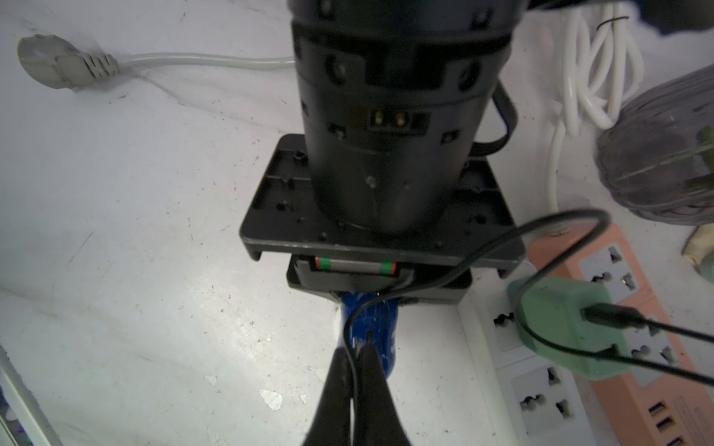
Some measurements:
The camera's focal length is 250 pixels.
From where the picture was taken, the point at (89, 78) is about 19.4 centimeters away.
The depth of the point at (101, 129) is 20.4 centimeters.
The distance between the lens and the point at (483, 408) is 18.8 centimeters.
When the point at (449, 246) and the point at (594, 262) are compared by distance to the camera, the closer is the point at (449, 246).
